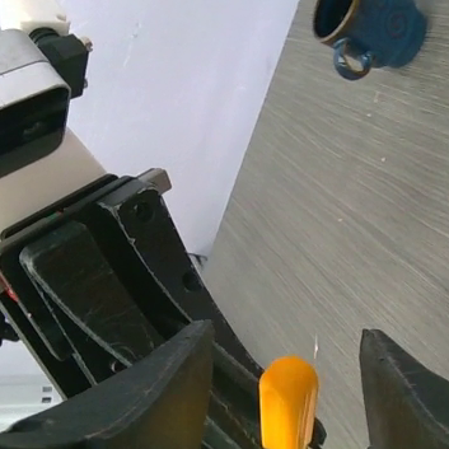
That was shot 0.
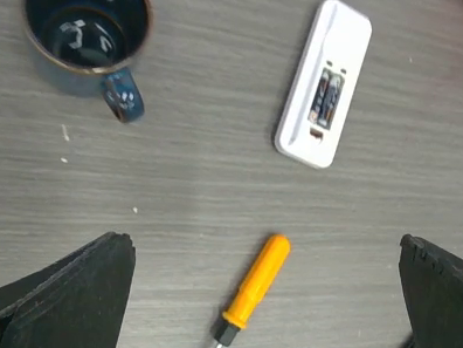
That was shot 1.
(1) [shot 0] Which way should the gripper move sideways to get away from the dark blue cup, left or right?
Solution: left
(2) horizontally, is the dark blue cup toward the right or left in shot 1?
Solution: left
